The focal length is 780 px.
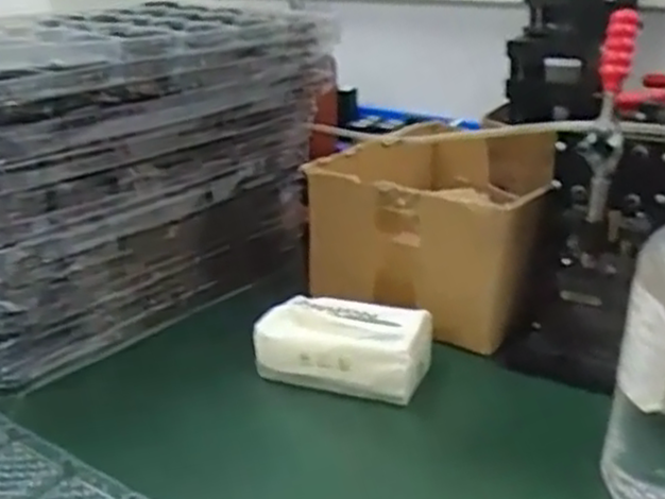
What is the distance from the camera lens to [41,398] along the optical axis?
0.69 m

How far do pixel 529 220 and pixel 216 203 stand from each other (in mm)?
321

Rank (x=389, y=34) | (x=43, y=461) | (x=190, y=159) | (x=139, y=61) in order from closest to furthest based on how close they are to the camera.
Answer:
1. (x=43, y=461)
2. (x=139, y=61)
3. (x=190, y=159)
4. (x=389, y=34)

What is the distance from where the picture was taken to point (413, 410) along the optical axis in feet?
2.17

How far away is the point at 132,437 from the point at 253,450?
0.11 m

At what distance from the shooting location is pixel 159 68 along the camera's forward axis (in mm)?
718

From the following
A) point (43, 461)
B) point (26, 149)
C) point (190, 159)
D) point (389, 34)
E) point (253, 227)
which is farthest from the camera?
point (389, 34)

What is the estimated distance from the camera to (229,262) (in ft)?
2.84

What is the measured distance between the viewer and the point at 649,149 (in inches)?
26.46

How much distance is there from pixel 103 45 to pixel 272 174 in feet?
0.92

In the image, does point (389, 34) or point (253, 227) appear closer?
point (253, 227)

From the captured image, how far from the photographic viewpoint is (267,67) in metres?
0.83

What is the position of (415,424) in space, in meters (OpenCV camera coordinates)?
(0.067, 0.142, 0.642)

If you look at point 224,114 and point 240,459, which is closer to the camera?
point 240,459

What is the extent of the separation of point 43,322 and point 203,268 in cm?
20.0

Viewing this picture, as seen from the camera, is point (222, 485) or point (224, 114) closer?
point (222, 485)

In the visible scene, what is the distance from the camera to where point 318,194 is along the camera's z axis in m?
0.80

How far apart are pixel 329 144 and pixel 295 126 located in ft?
0.23

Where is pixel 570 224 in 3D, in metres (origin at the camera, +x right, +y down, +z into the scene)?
(0.220, -0.023, 0.752)

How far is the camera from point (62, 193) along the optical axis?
66.7 centimetres

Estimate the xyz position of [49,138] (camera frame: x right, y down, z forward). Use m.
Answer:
(-0.240, -0.094, 0.647)

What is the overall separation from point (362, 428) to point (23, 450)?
273 mm

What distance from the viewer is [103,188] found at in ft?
2.29
